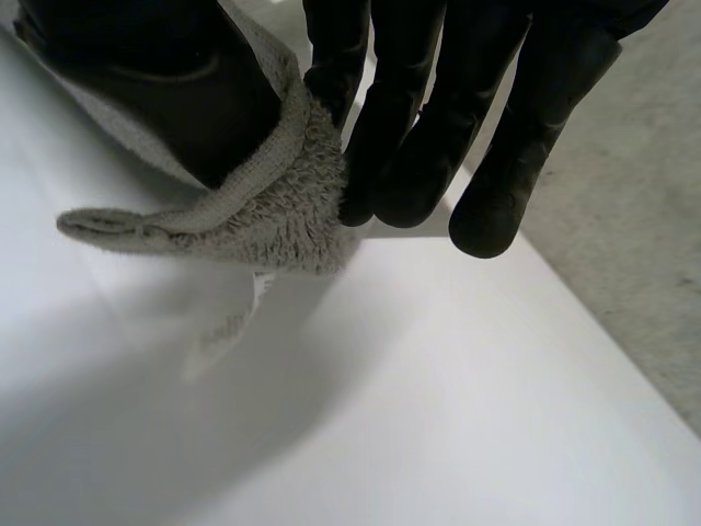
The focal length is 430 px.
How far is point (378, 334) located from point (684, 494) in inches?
14.10

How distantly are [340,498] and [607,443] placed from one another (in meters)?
0.289

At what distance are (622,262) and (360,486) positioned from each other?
498 millimetres

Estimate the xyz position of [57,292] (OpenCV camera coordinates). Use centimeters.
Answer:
(-10.5, 1.2, 15.5)

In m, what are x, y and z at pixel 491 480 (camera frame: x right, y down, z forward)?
(0.080, 0.122, 0.236)

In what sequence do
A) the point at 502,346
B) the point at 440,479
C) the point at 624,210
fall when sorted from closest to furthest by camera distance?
the point at 440,479
the point at 502,346
the point at 624,210

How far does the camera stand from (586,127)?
0.532 m

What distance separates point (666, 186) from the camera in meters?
0.497

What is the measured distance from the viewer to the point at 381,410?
0.219 m

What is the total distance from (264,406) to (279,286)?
0.069m

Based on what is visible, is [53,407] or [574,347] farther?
[574,347]

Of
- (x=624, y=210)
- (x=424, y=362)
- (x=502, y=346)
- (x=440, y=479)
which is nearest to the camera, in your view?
(x=440, y=479)

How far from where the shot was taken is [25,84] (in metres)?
0.207

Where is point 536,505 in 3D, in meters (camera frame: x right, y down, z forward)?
(0.109, 0.142, 0.246)

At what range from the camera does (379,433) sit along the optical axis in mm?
208

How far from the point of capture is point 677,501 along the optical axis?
370 mm

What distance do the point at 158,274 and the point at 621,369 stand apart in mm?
526

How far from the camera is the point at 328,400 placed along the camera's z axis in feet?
0.661

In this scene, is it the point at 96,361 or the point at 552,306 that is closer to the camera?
the point at 96,361

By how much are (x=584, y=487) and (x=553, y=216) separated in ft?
1.217

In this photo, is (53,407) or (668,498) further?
(668,498)

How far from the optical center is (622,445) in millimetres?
370

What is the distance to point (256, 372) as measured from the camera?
0.612 feet
